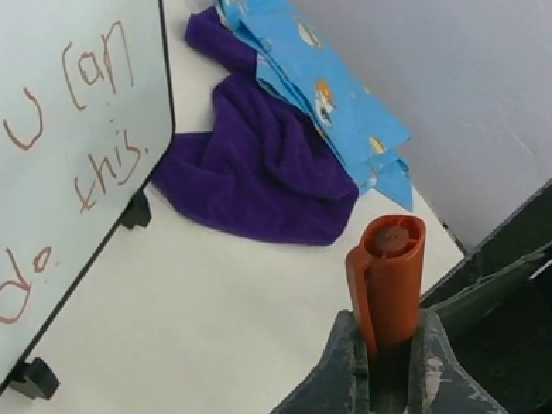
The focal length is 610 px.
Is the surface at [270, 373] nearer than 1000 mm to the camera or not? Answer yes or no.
yes
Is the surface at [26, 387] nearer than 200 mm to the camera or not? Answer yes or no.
no
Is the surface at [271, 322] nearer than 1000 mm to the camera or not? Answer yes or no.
yes
